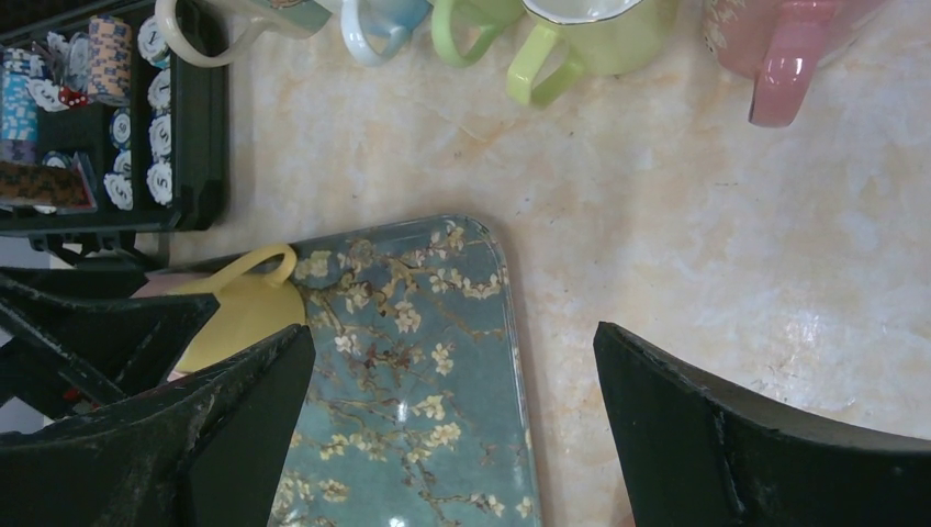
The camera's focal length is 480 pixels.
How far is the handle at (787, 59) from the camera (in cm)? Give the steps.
Real span: about 2.1 cm
Endpoints: (766, 53), (816, 69)
Span in pixels = sqrt((816 - 766)^2 + (69 - 53)^2) = 52 px
Depth = focal length * real span / span in pixels = 480 * 2.1 / 52 = 19.4 cm
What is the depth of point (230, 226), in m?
0.465
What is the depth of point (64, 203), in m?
0.464
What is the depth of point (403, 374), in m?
0.386
